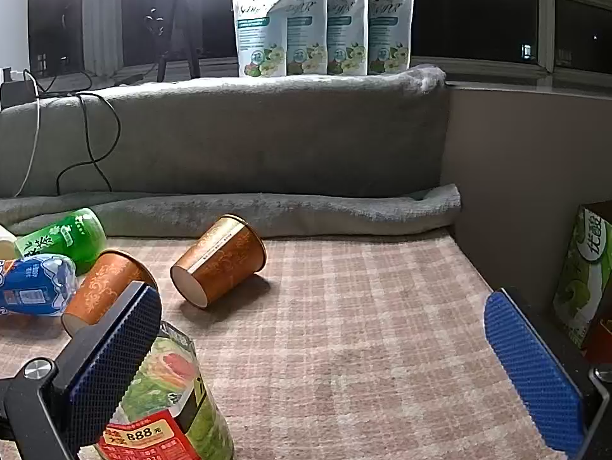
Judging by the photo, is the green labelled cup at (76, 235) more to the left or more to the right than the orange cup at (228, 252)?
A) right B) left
B
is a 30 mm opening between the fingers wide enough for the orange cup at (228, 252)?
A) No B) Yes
A
